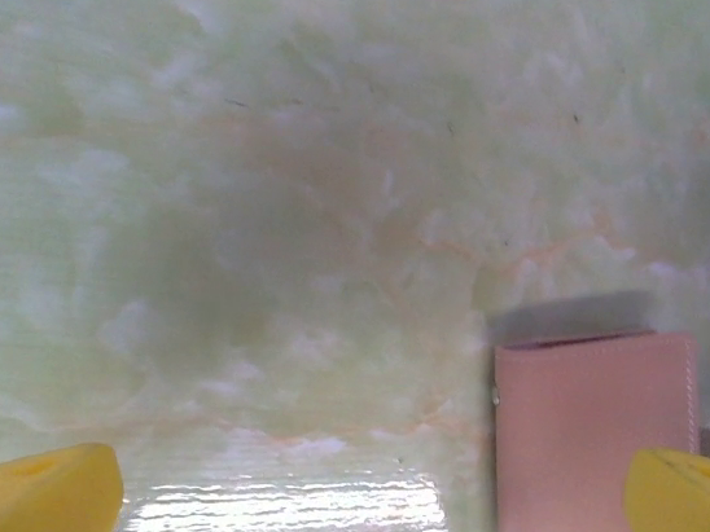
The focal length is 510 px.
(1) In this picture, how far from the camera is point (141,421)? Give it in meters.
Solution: 0.133 m.
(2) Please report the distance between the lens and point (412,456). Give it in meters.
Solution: 0.162 m.
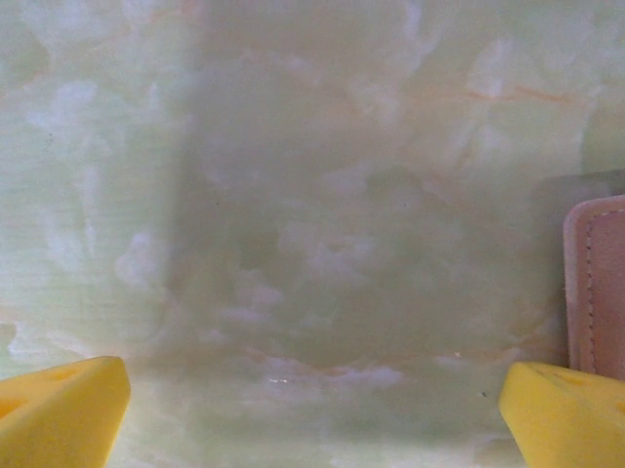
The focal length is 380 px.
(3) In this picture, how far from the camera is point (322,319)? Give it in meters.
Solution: 0.094 m.
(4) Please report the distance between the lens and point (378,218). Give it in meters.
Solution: 0.088 m.
